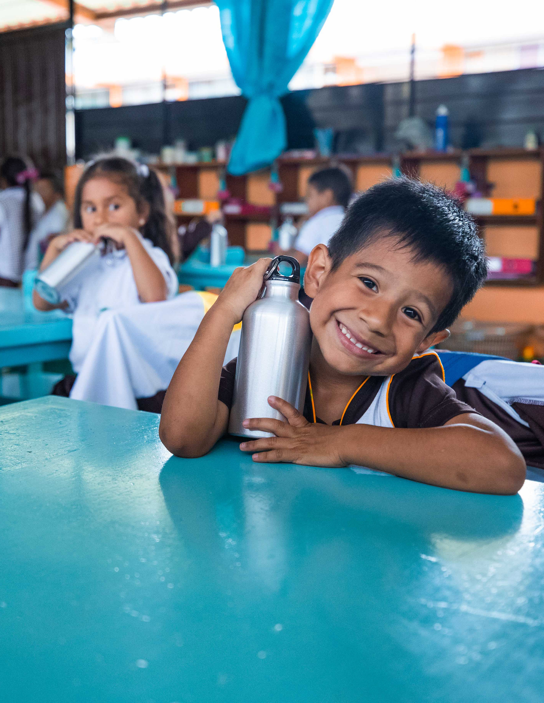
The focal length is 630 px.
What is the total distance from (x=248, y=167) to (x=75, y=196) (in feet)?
9.56

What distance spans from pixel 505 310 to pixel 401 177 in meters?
4.02

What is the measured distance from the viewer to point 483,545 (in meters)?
0.50

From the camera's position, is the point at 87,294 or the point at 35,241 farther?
the point at 35,241

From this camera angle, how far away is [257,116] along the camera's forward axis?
4.85 m

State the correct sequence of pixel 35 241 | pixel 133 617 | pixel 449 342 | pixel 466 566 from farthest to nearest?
pixel 35 241 > pixel 449 342 > pixel 466 566 > pixel 133 617

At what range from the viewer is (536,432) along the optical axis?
103 centimetres

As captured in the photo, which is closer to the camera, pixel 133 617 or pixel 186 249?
pixel 133 617

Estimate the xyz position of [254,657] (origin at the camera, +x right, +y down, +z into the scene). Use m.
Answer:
(-0.01, 0.17, 0.35)

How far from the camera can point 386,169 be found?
16.1 ft

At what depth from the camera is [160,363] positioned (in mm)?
1717

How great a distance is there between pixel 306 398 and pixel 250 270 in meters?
0.20

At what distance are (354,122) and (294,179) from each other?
2.20ft

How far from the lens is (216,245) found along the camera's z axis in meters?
3.29

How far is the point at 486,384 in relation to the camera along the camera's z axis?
1.07m

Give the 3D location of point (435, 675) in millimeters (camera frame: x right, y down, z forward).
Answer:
(88, 174, 339)

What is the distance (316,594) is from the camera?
1.37 feet

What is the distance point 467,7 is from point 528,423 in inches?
178

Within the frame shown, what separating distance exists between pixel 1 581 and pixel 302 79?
5.52 meters

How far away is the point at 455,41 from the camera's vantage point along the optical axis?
4.73 m

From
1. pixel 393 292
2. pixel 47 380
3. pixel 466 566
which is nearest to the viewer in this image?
pixel 466 566

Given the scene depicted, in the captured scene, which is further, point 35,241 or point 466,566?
point 35,241

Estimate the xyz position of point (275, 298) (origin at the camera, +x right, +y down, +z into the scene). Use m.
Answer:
(0.00, -0.06, 0.71)
